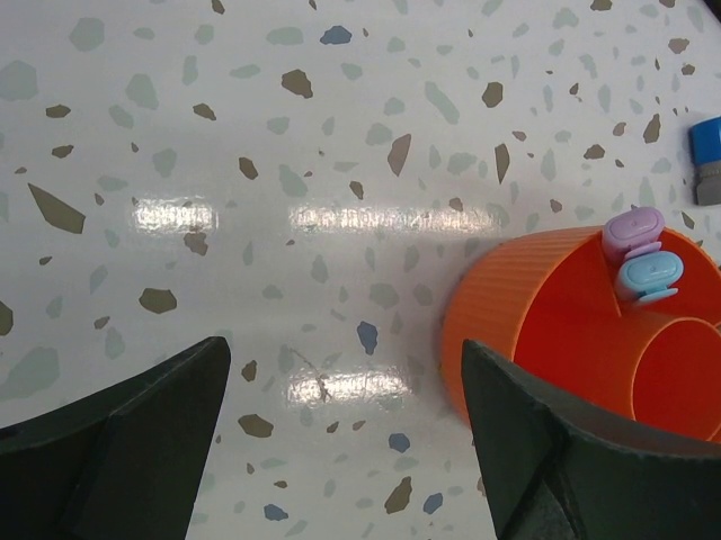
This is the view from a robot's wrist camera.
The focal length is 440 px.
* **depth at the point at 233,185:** 248 millimetres
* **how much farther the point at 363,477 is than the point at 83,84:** 52 millimetres
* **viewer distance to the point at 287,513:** 264 millimetres
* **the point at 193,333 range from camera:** 245 millimetres
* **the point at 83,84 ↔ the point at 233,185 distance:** 89 millimetres
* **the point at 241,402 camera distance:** 254 millimetres
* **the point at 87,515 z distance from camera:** 71 millimetres
